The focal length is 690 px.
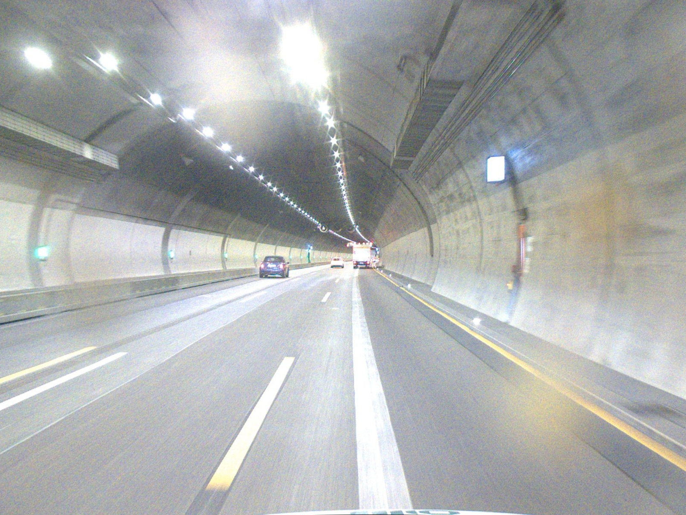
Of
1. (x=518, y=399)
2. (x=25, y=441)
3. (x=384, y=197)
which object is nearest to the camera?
(x=25, y=441)

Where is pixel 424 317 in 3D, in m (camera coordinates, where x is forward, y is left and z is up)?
(17.64, -2.08, -1.46)

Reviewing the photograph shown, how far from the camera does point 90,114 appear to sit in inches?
967

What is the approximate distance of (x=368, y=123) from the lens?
2712 centimetres

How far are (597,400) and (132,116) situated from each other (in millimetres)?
23409

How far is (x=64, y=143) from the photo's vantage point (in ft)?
79.8

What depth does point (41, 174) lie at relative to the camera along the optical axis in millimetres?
25296

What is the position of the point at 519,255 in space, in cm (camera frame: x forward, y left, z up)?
(1575, -404, 4)

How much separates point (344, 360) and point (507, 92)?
6.02 metres

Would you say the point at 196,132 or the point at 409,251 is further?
the point at 409,251

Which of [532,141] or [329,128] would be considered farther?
[329,128]

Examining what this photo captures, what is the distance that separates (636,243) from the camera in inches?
364

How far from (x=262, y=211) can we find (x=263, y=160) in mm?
26279

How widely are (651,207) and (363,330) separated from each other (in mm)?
7024

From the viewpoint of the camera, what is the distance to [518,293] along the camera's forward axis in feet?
51.4

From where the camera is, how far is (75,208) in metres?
29.6

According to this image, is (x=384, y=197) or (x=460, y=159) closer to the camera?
(x=460, y=159)

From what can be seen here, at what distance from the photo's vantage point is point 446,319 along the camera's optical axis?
16894mm

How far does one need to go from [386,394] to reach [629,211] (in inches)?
173

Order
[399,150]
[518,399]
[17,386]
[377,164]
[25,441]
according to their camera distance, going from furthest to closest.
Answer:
[377,164] > [399,150] > [17,386] > [518,399] > [25,441]

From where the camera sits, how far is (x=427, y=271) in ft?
125

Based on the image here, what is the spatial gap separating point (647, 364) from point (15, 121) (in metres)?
19.0

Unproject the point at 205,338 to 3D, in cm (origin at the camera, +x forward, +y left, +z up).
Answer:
(1294, 255, -143)
